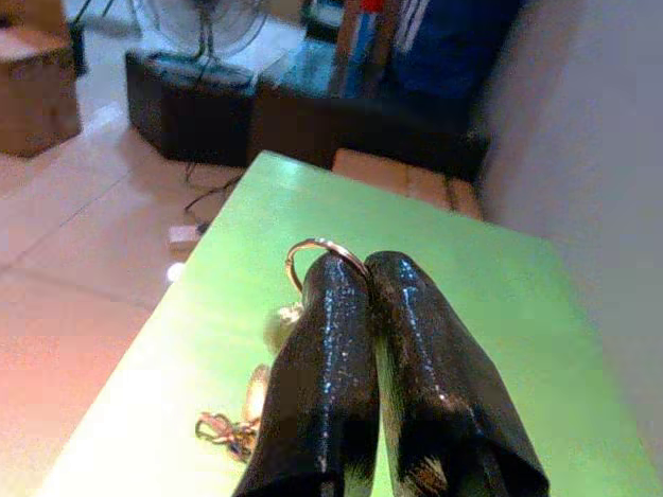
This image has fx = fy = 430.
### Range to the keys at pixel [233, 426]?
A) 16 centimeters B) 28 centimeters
B

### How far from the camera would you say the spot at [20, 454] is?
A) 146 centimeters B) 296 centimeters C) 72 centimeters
C

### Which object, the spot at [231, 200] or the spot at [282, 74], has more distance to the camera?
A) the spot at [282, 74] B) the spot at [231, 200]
A

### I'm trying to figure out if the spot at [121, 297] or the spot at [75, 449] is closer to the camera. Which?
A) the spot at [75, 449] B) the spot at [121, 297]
A

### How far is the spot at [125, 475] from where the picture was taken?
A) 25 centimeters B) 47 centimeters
A

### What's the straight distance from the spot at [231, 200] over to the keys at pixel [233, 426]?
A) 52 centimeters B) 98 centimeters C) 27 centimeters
C

